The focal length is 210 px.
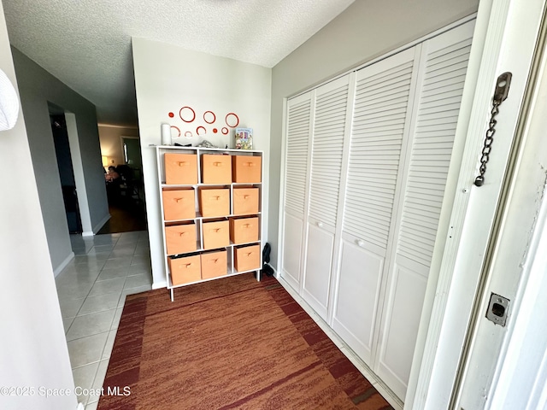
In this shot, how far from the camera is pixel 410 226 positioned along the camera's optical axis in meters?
1.19

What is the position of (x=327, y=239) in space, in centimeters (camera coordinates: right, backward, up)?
(46, -181, -29)

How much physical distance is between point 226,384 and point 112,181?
780cm

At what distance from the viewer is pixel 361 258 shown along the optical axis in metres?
1.50

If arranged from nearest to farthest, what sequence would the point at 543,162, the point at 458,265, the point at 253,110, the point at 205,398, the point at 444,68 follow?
the point at 543,162, the point at 458,265, the point at 444,68, the point at 205,398, the point at 253,110

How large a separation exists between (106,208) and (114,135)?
12.2 ft

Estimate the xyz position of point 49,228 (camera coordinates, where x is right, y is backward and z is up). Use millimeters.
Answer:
(-2766, -2633, -291)

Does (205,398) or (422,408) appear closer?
(422,408)

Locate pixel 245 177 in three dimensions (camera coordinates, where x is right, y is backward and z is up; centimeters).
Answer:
(-30, -228, 30)

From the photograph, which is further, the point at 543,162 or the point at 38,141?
the point at 38,141

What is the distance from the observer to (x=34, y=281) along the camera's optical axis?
92cm

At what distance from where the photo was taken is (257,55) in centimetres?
217

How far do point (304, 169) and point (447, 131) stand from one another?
1.15 meters

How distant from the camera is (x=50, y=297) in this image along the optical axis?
40.3 inches

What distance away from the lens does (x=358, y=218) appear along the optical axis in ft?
4.94

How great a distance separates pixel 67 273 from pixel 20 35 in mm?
2511

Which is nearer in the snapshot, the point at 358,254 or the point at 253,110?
the point at 358,254

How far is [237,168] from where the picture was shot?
2.22 metres

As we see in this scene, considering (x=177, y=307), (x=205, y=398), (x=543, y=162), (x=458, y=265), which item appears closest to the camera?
(x=543, y=162)

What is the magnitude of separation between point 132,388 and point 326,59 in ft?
8.70

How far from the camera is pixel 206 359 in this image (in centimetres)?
155

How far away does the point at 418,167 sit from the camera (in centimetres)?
114

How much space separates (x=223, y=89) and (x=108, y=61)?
54.6 inches
